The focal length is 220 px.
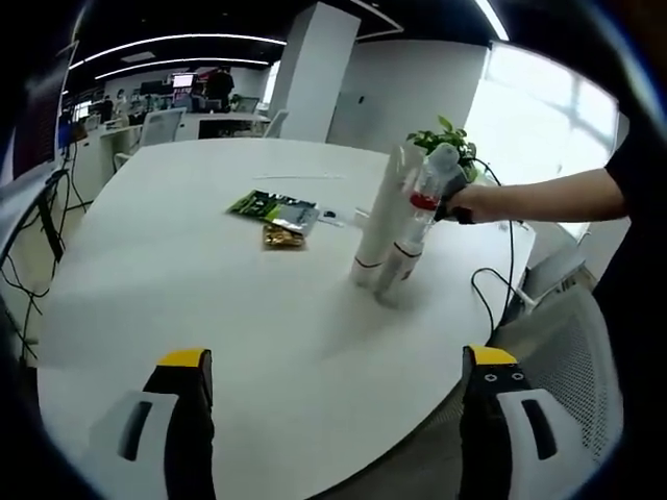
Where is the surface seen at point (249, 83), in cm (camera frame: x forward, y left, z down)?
(410.3, 224.9, -421.7)

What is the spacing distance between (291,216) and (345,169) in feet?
1.519

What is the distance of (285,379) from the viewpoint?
0.169 meters

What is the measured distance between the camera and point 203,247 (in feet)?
0.903

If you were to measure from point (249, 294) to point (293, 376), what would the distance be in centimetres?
10.9

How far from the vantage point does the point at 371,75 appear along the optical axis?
2.716 m

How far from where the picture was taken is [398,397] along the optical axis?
0.573 feet

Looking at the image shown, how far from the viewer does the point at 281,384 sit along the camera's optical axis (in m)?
0.164

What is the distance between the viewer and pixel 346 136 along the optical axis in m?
3.438

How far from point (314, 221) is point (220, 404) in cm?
32.8

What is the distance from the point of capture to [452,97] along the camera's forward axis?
1.936m

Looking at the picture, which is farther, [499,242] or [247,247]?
[499,242]

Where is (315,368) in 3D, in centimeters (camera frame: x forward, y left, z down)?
(18.7, 2.1, 11.3)

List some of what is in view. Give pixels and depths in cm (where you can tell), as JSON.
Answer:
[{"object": "tall white tube", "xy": [377, 221], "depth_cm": 24.1}, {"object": "mesh chair", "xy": [568, 344]}, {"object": "potted plant", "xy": [443, 141]}, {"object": "green packet", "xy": [269, 208], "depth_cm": 39.2}]

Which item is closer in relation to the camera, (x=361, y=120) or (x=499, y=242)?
(x=499, y=242)

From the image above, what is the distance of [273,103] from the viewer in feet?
8.468

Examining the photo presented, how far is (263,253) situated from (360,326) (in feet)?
0.543
